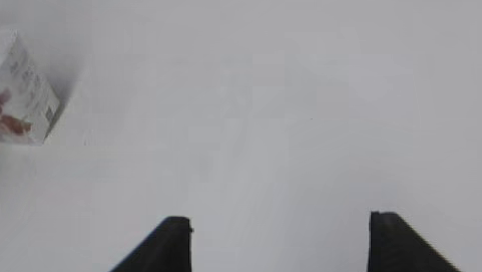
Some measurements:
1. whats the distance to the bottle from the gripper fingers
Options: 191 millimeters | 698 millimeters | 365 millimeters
365 millimeters
